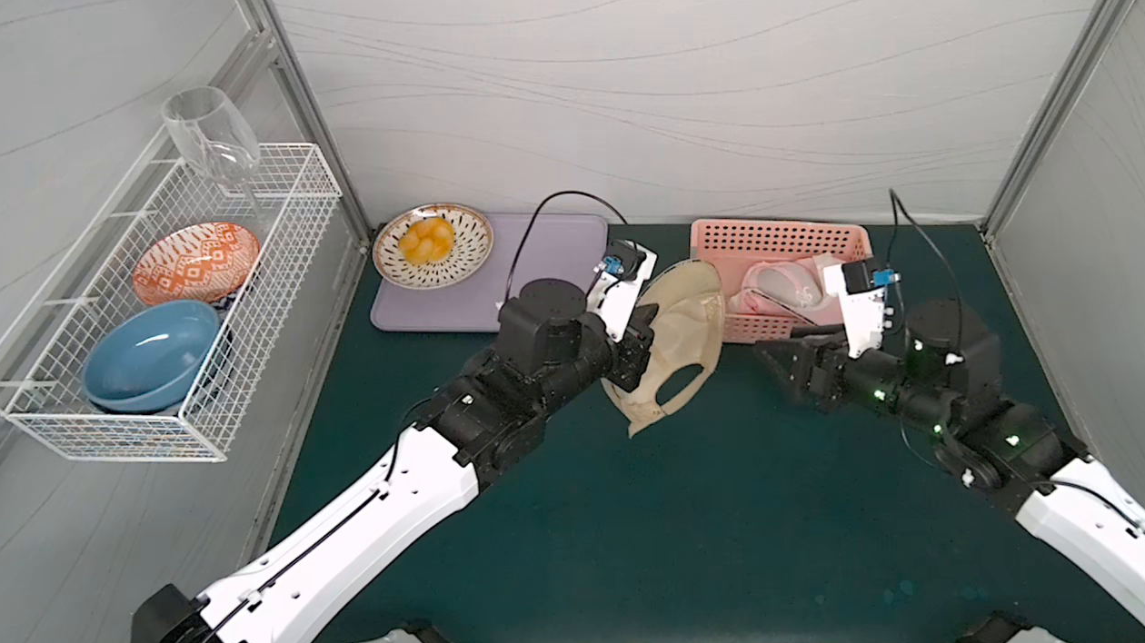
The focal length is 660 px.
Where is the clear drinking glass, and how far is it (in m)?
(224, 148), 0.698 m
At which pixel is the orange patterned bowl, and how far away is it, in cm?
(206, 260), 72.5 cm
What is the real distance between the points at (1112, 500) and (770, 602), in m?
0.453
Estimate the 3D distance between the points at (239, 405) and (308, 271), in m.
0.177
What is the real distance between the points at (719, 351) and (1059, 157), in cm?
68.6
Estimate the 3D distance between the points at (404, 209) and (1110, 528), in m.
1.123
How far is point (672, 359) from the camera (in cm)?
93.3
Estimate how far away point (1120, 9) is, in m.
0.925
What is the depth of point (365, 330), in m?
1.080
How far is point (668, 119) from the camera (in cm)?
112.1
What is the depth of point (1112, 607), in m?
0.486
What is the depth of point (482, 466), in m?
0.503
